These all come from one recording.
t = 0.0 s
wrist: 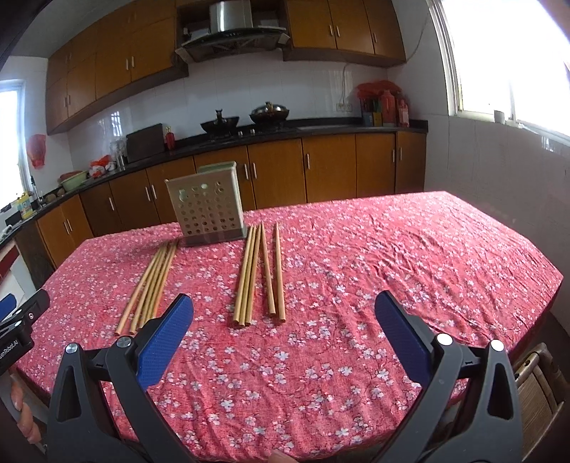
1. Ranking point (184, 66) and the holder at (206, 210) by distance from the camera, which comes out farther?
My answer is point (184, 66).
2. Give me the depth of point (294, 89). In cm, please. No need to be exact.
It's 175cm away.
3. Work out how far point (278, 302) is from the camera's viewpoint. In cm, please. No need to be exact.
About 26cm.
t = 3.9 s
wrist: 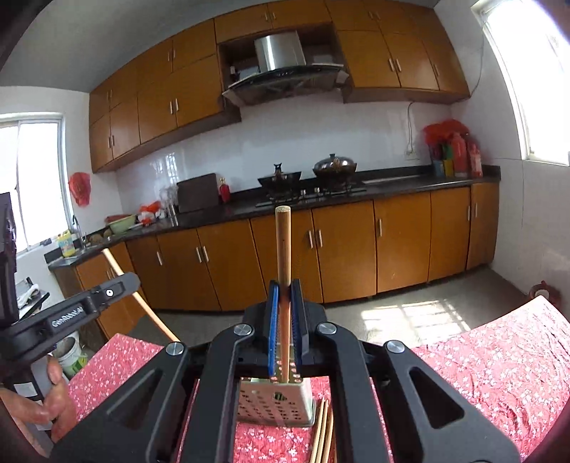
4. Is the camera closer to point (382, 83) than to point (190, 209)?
yes
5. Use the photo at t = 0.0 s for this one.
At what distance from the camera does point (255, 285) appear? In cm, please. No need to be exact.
Depth: 30cm.
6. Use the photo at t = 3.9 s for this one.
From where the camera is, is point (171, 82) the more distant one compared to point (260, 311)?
yes
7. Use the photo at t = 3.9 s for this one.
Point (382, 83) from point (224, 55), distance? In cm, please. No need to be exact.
Best guess: 126cm.
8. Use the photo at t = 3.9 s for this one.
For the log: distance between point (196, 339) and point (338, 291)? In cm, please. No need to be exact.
Approximately 105cm.
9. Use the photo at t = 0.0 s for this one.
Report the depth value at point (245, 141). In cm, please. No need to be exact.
The depth is 138cm.
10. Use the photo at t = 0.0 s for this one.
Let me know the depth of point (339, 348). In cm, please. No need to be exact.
It's roughly 20cm from the lens.
